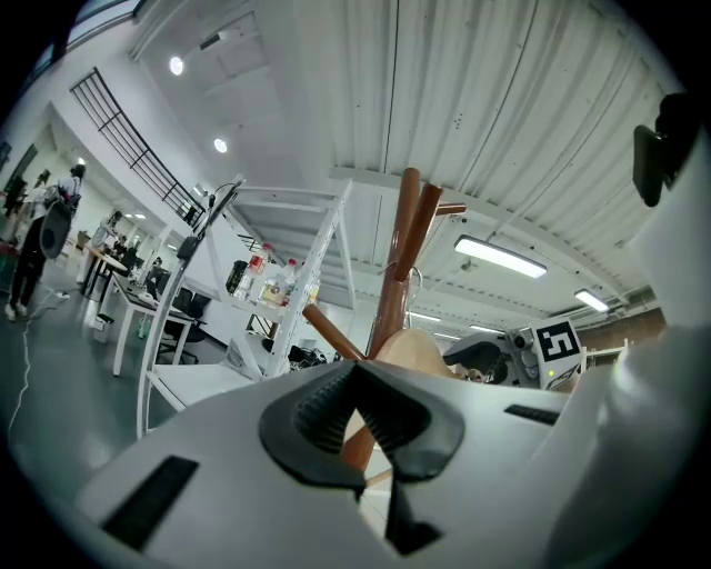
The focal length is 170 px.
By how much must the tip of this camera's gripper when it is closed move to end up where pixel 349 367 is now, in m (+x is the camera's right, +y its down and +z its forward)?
(-0.011, -0.001, -0.013)

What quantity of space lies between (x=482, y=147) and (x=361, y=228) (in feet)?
5.606

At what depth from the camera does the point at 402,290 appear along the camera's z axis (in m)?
0.175

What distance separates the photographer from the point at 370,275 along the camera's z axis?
133.23 inches

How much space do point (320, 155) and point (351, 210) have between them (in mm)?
800

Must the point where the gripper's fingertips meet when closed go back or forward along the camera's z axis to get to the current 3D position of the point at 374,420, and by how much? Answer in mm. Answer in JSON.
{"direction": "back", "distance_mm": 25}

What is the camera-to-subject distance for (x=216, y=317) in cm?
332.0

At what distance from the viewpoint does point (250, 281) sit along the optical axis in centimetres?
52.6

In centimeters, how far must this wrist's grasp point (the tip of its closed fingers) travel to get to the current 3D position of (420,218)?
12.2

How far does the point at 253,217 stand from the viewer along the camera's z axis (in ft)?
2.451

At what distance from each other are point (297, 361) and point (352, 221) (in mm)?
1836

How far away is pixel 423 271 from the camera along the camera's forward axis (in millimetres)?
2930

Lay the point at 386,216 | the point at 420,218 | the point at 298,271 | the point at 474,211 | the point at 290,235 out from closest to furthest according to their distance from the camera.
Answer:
the point at 420,218
the point at 298,271
the point at 290,235
the point at 474,211
the point at 386,216

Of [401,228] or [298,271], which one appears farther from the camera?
[298,271]

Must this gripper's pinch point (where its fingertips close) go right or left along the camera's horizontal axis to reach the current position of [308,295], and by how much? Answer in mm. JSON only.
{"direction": "left", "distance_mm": 147}

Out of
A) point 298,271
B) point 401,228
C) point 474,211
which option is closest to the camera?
point 401,228

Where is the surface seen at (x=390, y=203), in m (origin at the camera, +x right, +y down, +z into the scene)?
(0.398, -0.886, 1.766)

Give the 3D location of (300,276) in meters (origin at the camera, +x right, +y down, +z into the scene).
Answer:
(-0.149, -0.018, 0.447)

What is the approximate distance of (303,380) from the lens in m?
0.078

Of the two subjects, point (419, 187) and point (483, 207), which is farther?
point (483, 207)

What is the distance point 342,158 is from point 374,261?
2006mm

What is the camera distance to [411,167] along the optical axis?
128.1 cm

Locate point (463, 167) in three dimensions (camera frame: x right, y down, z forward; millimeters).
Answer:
(909, -967, 1097)

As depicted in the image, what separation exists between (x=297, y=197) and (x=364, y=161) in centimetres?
112.9

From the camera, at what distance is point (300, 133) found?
116.8 cm

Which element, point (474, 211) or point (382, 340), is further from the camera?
point (474, 211)

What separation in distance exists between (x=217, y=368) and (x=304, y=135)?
1.881 metres
